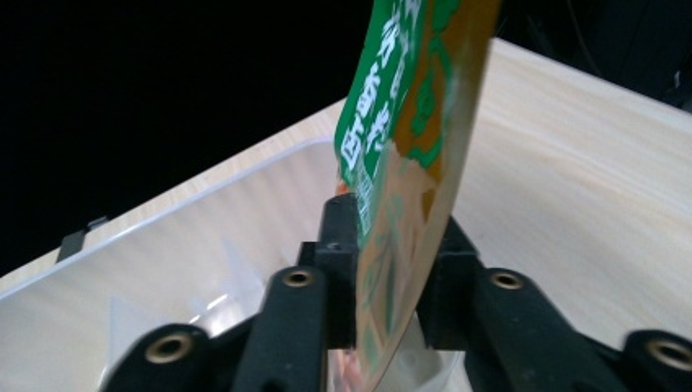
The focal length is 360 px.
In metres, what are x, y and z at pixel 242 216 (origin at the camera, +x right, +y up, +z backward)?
(-0.068, -0.013, -0.232)

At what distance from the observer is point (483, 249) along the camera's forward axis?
25.0 centimetres

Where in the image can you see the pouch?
[403,147]

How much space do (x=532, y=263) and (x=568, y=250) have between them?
0.026 metres

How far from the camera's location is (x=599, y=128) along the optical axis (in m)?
0.299

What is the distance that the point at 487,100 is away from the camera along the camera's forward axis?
0.355 m

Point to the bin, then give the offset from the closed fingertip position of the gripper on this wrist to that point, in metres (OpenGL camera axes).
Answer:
(162,252), offset (-0.123, -0.029, -0.108)

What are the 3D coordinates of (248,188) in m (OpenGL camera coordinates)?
(-0.061, 0.005, -0.223)

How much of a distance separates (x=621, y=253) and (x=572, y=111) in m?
0.149

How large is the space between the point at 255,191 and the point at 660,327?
24.6 cm

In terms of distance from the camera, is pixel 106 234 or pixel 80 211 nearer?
pixel 106 234

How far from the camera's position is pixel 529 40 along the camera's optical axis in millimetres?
1255

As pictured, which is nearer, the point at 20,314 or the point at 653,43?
the point at 20,314

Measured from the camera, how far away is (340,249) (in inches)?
3.13

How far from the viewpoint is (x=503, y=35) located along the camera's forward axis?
131.1 centimetres

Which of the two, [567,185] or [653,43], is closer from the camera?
[567,185]

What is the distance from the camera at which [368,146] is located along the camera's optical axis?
0.155m

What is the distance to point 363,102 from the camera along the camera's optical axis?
17.0 cm

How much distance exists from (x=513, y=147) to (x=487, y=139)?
0.078 ft
